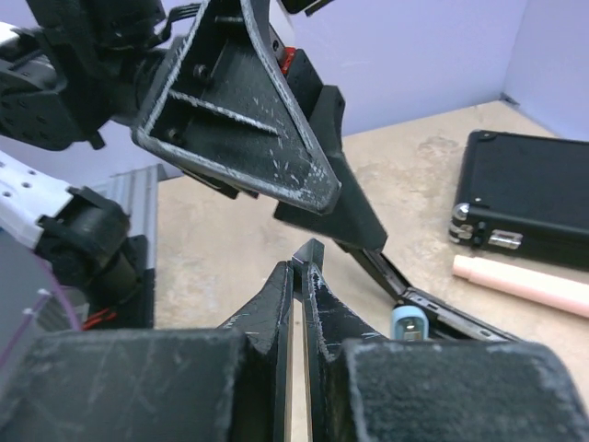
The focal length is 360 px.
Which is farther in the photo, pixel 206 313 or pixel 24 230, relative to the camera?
pixel 206 313

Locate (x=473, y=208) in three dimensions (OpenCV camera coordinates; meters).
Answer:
(0.209, -0.022, 0.438)

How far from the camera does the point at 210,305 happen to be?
1.486 feet

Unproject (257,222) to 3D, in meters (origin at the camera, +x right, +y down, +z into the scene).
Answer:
(-0.068, -0.006, 0.553)

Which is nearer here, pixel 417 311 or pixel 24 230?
pixel 417 311

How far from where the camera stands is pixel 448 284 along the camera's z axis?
0.44 metres

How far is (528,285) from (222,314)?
13.86 inches

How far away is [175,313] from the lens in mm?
451

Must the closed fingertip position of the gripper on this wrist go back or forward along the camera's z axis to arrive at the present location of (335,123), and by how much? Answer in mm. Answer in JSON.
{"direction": "forward", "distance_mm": 88}

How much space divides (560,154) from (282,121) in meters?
0.52

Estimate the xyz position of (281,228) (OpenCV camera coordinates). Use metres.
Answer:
(-0.030, 0.003, 0.537)

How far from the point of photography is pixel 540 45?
2.181ft

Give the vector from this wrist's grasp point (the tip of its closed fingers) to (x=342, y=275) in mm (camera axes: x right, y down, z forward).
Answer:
(54, 45, 315)

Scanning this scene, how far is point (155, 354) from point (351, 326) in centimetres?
5.5

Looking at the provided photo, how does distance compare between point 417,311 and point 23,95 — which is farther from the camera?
point 417,311

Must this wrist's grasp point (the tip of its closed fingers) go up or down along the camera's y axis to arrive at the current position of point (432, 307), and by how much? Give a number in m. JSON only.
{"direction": "down", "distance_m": 0.069}

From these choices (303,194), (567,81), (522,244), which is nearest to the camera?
(303,194)

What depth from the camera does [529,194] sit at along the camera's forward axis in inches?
17.55

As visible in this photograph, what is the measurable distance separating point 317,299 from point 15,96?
0.25 metres

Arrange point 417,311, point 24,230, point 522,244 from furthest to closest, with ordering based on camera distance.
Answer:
point 522,244 → point 24,230 → point 417,311

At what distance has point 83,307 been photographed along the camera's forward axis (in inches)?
17.77

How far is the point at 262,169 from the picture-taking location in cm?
13.8

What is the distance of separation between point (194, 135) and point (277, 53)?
0.09m

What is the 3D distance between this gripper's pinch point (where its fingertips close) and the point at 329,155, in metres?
0.10

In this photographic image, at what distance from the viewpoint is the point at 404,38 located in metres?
0.65

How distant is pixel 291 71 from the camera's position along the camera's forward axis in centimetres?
21.5
